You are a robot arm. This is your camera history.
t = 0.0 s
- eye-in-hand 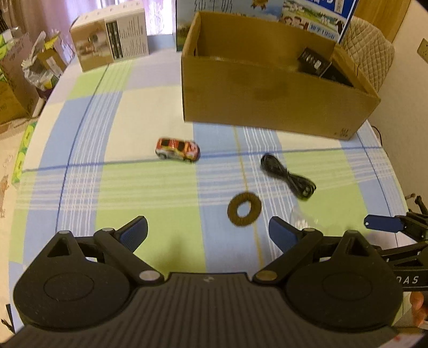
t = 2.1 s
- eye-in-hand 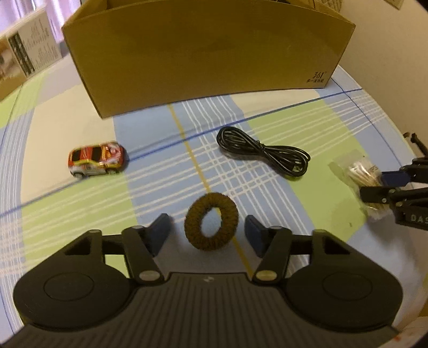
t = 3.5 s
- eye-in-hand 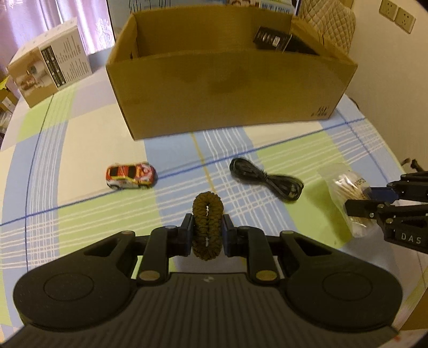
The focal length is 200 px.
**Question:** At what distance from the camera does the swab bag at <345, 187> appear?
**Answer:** Somewhere near 170 mm.

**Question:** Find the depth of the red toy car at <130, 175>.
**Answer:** About 224 mm.

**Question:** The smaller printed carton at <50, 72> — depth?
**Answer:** About 285 mm from the camera.

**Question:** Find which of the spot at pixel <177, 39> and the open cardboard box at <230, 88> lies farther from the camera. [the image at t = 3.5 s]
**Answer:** The spot at pixel <177, 39> is farther.

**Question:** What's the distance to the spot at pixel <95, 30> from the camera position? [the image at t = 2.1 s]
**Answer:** Its depth is about 113 mm.

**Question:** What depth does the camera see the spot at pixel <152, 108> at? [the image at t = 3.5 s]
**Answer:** Maybe 225 mm.

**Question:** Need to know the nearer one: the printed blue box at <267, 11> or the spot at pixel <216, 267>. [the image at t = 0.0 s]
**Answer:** The spot at pixel <216, 267> sits closer.

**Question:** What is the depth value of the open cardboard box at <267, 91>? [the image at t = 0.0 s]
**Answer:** Somewhere near 255 mm.

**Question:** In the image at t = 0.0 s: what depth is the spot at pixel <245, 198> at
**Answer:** The camera is 264 mm from the spot at pixel <245, 198>.

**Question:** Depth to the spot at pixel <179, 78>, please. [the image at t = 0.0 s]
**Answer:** 384 mm from the camera.

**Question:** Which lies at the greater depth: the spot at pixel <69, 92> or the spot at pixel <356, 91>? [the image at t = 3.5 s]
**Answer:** The spot at pixel <356, 91>, I'd say.

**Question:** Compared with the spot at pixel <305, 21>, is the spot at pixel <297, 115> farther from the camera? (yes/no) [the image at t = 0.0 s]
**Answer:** no

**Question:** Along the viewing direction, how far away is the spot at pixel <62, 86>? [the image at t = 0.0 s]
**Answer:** Roughly 363 mm.

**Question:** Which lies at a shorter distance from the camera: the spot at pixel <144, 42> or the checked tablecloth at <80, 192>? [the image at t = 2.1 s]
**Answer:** The spot at pixel <144, 42> is the nearer one.

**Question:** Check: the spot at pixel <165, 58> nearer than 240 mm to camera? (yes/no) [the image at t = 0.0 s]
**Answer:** no

